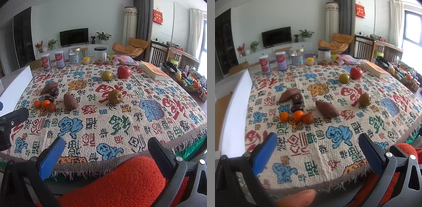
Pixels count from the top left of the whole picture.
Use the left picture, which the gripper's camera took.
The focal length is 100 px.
> Could you estimate how far point (106, 37) is from the camera?
(A) 1327 millimeters (B) 2482 millimeters (C) 379 millimeters (D) 709 millimeters
B
> Quick one: depth of the orange cushion located at (120, 181)?
(A) 124 millimeters (B) 62 millimeters
A
> Now find how far point (133, 38) is from the orange cushion located at (120, 181).
(A) 1394 millimeters (B) 2838 millimeters
B
> The pear located at (115, 96) is how far from the camera?
(A) 504 millimeters (B) 306 millimeters
B
